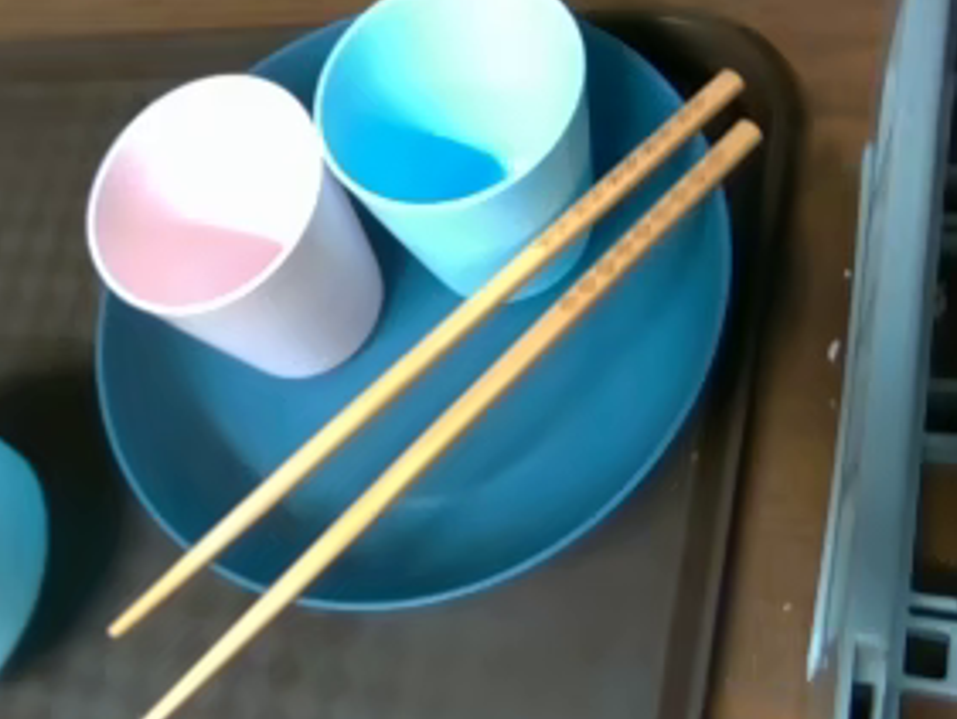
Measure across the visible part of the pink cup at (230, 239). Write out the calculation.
True span ~ 7.2 cm
Endpoints: (117, 294), (338, 188)
Span in pixels = sqrt((338 - 117)**2 + (294 - 188)**2) = 245 px
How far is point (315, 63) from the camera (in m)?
0.38
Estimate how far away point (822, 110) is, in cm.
35.5
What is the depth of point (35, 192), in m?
0.47
